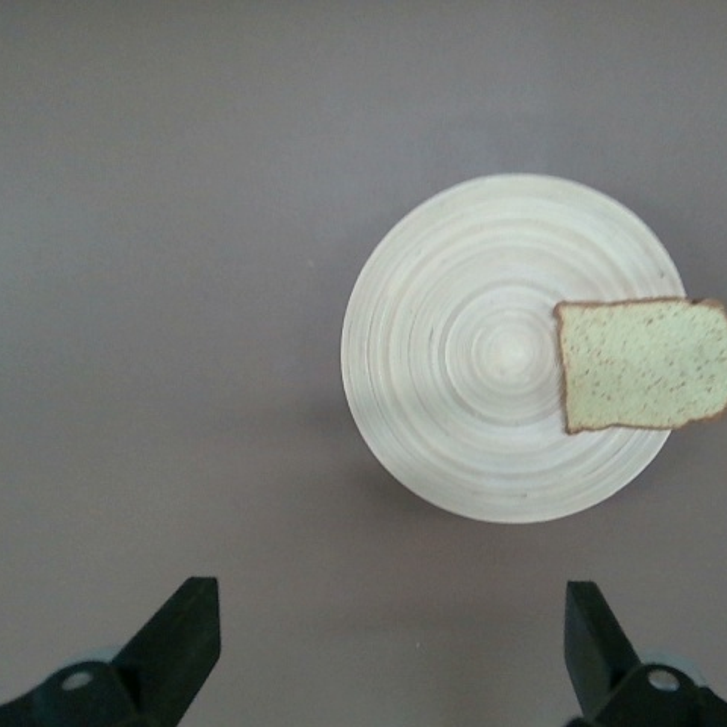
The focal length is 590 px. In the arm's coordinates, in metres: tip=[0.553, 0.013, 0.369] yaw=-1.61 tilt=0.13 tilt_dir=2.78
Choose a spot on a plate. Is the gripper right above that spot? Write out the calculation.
Plate: pixel (449, 356)
Spot straight below the gripper: (436, 354)
Error right in the image ~ 0.010 m
Error up in the image ~ -0.003 m
Image right, in the arm's axes = (cos(yaw), sin(yaw)) = (cos(-1.61), sin(-1.61)) = (-0.039, -0.999)
Image up, in the arm's axes = (-sin(yaw), cos(yaw)) = (0.999, -0.039)
Move = error right * image right + error up * image up = 0.010 * (-0.039, -0.999) + (-0.003) * (0.999, -0.039) = (-0.003, -0.010) m
New position = tip + move = (0.553, 0.013) + (-0.003, -0.010) = (0.550, 0.003) m
Distance to move = sqrt((-0.003)**2 + (-0.010)**2) = 0.010 m
Lined up (within 0.02 m)? 0.010 < 0.02, so yes
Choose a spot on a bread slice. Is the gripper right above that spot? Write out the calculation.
Bread slice: pixel (650, 364)
Spot straight below the gripper: (436, 354)
Error right in the image ~ 0.176 m
Error up in the image ~ -0.003 m
Image right, in the arm's axes = (cos(yaw), sin(yaw)) = (cos(-1.61), sin(-1.61)) = (-0.039, -0.999)
Image up, in the arm's axes = (-sin(yaw), cos(yaw)) = (0.999, -0.039)
Move = error right * image right + error up * image up = 0.176 * (-0.039, -0.999) + (-0.003) * (0.999, -0.039) = (-0.010, -0.176) m
New position = tip + move = (0.553, 0.013) + (-0.010, -0.176) = (0.543, -0.163) m
Distance to move = sqrt((-0.010)**2 + (-0.176)**2) = 0.176 m
Lined up (within 0.02 m)? 0.176 >= 0.02, so no
